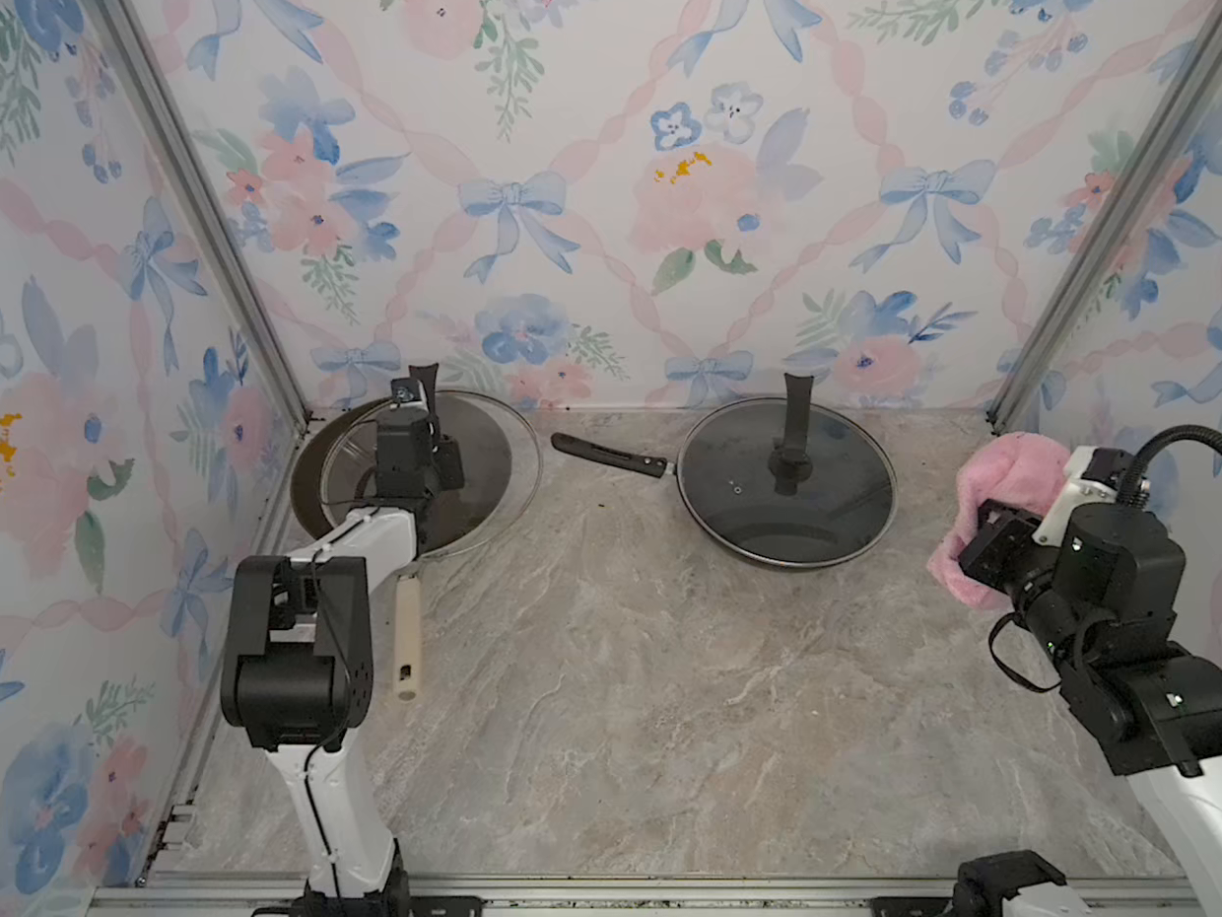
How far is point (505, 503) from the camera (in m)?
1.005
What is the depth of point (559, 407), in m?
1.268
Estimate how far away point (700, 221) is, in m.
1.010
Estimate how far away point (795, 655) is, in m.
0.964
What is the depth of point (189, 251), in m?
0.977
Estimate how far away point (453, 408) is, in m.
1.129
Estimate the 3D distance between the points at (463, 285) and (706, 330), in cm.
37.7
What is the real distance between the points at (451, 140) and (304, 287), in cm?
32.5
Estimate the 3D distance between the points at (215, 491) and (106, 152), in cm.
43.4
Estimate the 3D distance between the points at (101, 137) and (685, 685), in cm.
91.3
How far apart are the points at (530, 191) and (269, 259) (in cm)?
38.9
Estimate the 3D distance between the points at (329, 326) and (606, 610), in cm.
61.2
